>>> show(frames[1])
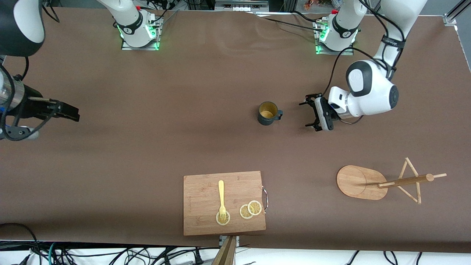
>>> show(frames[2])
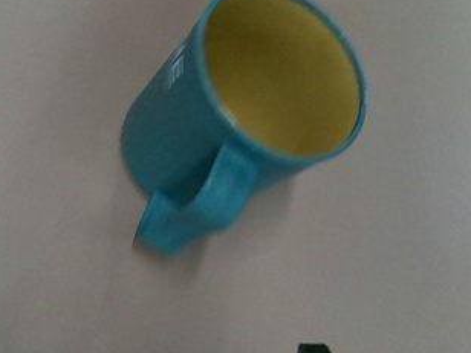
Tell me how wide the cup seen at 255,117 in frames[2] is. 6.4 centimetres
